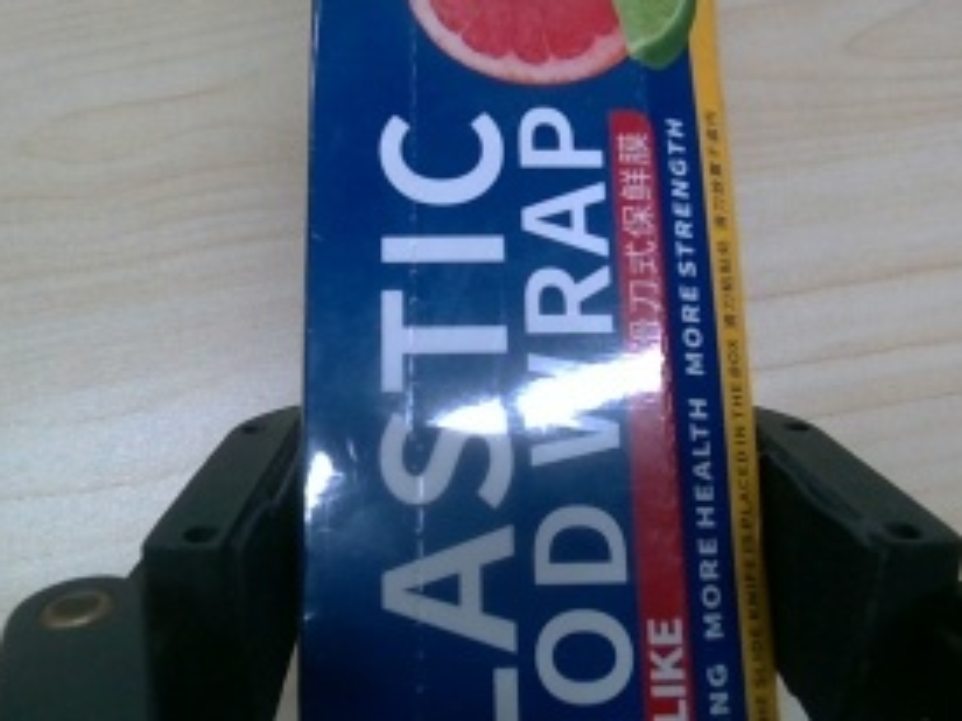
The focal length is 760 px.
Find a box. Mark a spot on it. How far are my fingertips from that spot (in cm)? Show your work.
Where the fingertips would meet: pixel (513, 456), depth ~ 11.2 cm
Box: pixel (540, 652), depth ~ 7.6 cm
Ahead = object depth - fingertip depth = 7.6 - 11.2 = -3.6 cm
Right of the fingertips ~ -0.1 cm
Down from the fingertips ~ 1.7 cm
Total distance = sqrt(ahead**2 + right**2 + down**2) = sqrt((-3.6)**2 + (-0.1)**2 + 1.7**2) = 4.0 cm
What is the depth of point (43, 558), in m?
0.12
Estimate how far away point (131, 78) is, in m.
0.14
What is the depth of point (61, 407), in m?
0.13
